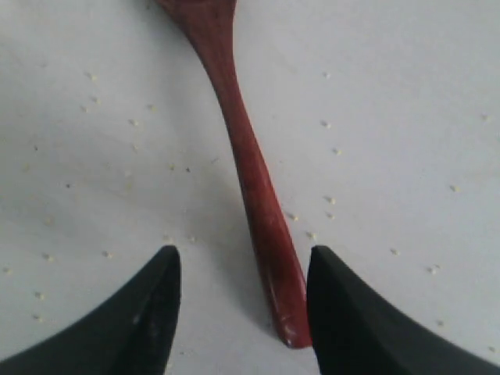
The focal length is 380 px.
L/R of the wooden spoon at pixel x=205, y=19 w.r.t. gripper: left
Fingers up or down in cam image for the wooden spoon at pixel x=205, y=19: up
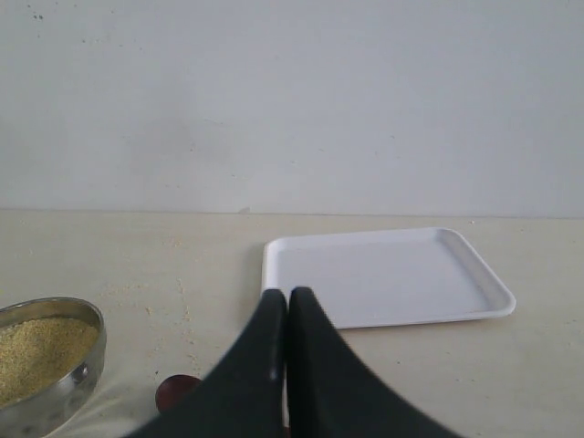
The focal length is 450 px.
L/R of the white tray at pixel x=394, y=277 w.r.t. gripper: right
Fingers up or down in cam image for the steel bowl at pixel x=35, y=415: down
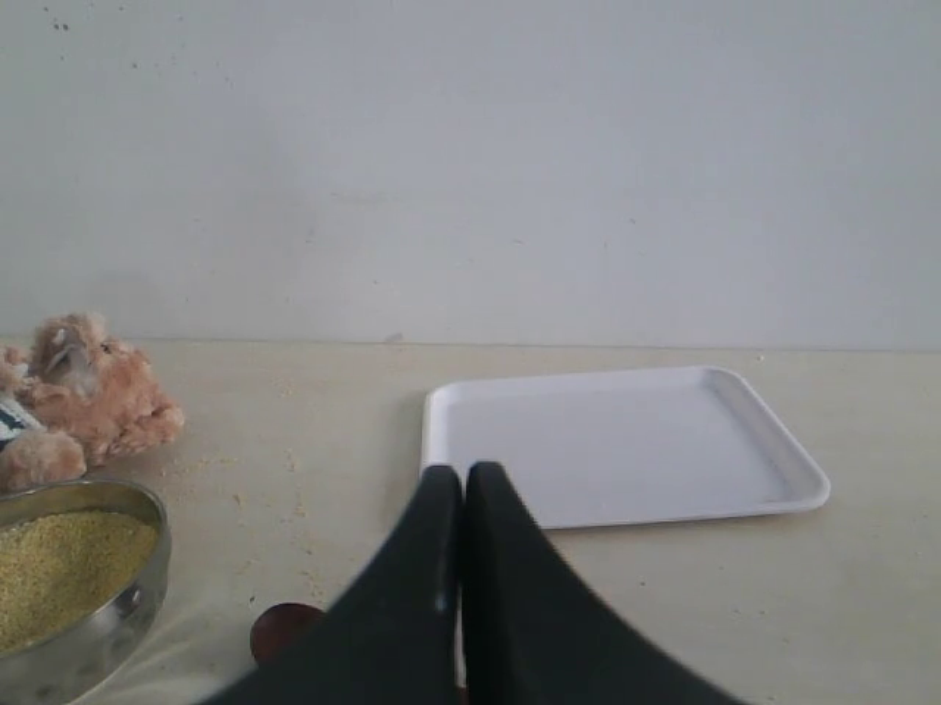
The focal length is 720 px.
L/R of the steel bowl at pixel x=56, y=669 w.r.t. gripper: left
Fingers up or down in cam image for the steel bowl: down
